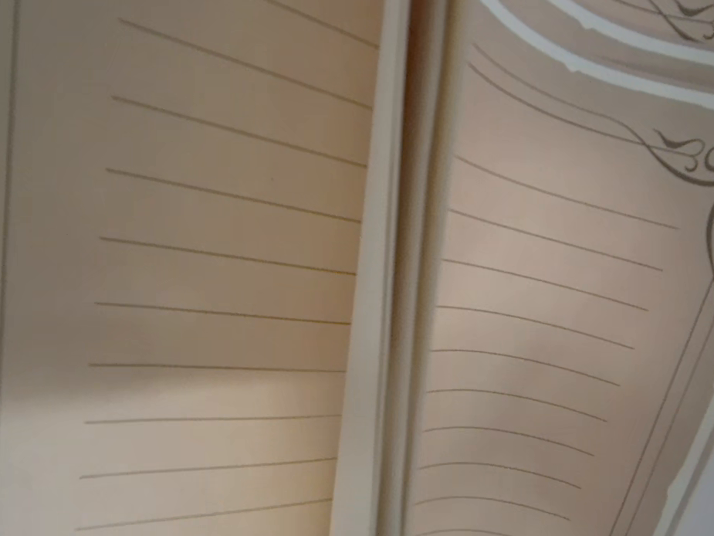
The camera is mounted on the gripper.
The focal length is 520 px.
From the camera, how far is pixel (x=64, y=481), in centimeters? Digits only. 9.9
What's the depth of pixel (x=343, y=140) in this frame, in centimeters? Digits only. 11.2
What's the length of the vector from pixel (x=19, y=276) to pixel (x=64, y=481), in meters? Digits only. 0.038
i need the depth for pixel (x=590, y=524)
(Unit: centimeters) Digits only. 16.1
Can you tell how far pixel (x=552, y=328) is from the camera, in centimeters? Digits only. 15.1
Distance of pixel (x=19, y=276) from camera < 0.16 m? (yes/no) Yes
